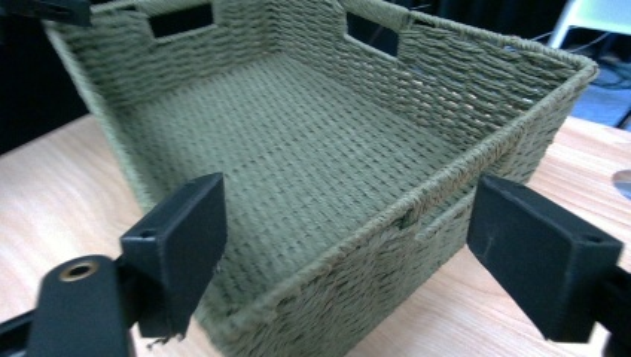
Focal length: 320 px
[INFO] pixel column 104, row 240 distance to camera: 271 millimetres.
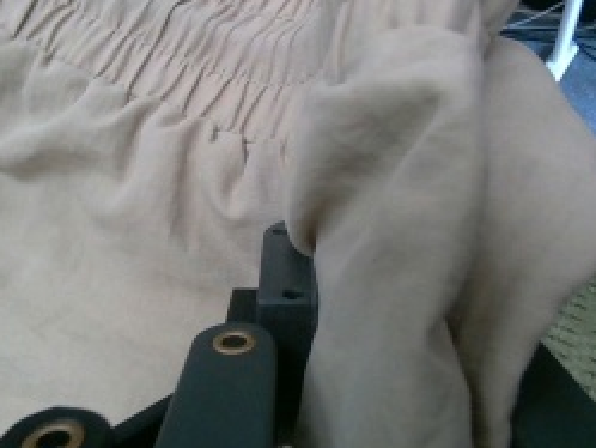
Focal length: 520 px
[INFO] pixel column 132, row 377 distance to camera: 97 millimetres.
